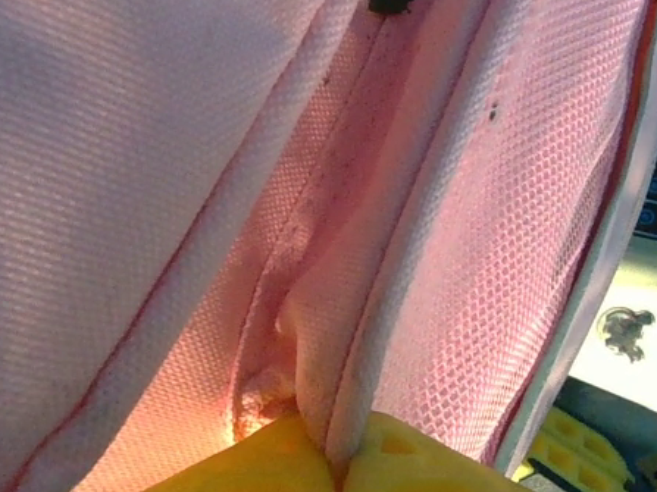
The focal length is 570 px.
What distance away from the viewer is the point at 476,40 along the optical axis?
76 mm

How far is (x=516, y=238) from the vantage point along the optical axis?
0.313ft

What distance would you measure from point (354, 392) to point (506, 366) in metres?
0.04

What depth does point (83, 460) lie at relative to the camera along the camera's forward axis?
0.253 feet

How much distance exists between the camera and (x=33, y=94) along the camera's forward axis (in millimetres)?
63

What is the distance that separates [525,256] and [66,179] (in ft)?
0.24

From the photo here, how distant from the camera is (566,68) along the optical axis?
86 mm

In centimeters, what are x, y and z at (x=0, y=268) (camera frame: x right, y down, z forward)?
(-3.8, 0.3, 6.7)

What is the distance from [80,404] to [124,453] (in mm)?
15

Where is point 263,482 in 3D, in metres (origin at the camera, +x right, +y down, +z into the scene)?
(-0.008, 0.029, 0.070)

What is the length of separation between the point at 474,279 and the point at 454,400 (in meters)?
0.02

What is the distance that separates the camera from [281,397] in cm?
9.2

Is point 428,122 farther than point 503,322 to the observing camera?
No

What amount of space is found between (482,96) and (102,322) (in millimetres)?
59

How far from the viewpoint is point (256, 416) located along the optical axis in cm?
9.5

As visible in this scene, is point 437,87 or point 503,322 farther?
point 503,322

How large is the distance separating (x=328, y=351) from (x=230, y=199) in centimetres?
2.5

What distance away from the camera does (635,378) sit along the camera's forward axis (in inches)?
18.33

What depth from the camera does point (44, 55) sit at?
6.2cm

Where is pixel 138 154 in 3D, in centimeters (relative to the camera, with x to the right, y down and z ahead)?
(-2.4, -1.1, 7.1)

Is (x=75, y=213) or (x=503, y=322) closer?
(x=75, y=213)
